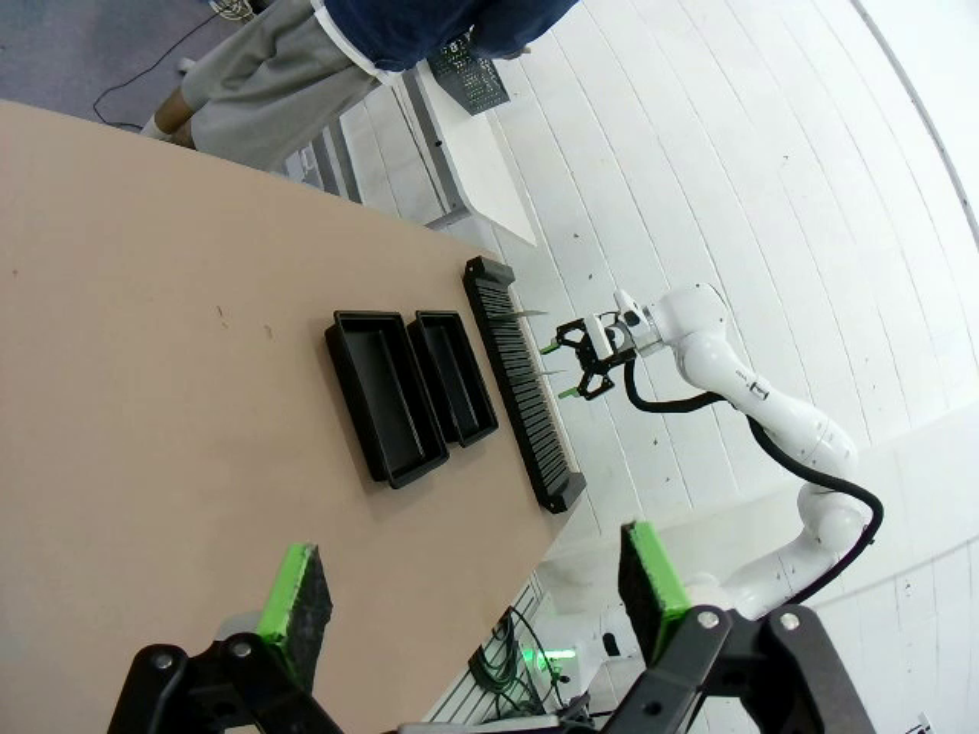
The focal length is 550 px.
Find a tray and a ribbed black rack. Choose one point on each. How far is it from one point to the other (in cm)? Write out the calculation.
Tray: at (386, 396), depth ≈ 63.0 cm
Ribbed black rack: at (487, 279), depth ≈ 102.0 cm
Difference in the image plane ≈ 23.3 cm
Depth difference = 102.0 − 63.0 = 39.0 cm
Total distance = √(difference in the image plane² + depth difference²) = √(23.3² + 39.0²) = 45.4 cm
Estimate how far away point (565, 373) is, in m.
2.180
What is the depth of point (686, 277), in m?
1.995
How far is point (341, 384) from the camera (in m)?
0.557
